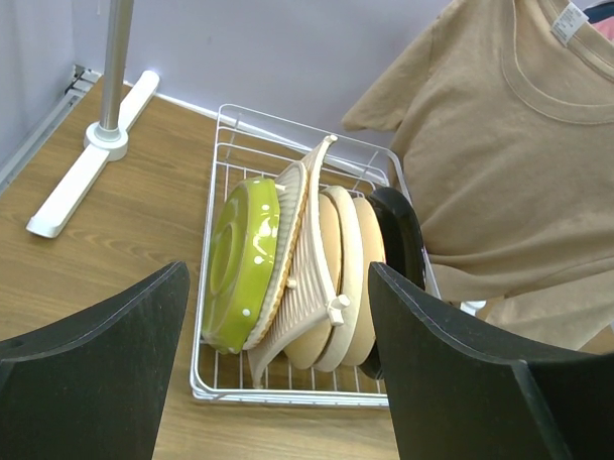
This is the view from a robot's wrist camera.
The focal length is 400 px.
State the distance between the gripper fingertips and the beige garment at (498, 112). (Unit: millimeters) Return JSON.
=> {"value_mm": 440}
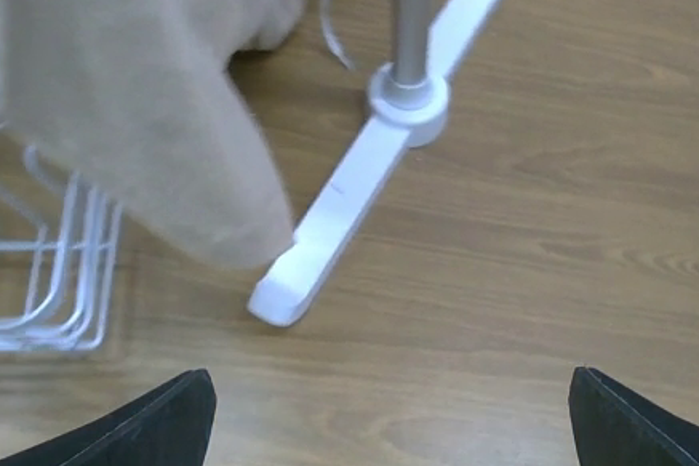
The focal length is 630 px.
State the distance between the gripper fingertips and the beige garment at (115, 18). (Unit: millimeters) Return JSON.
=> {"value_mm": 120}
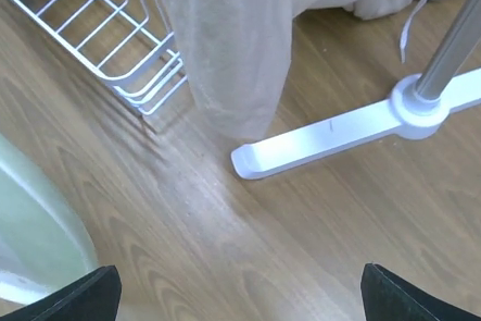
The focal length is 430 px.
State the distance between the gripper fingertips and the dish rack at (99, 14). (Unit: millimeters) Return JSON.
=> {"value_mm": 410}
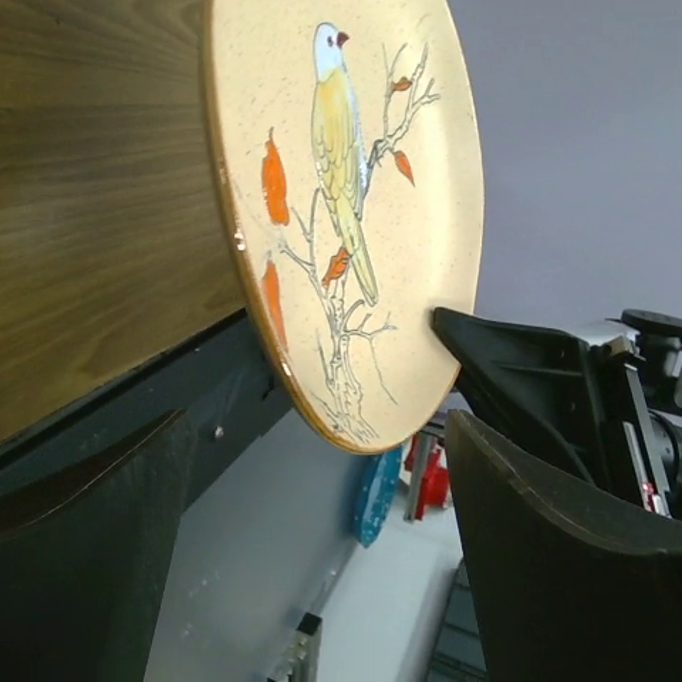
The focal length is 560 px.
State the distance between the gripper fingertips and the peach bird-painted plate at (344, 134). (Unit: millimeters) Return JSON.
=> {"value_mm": 110}
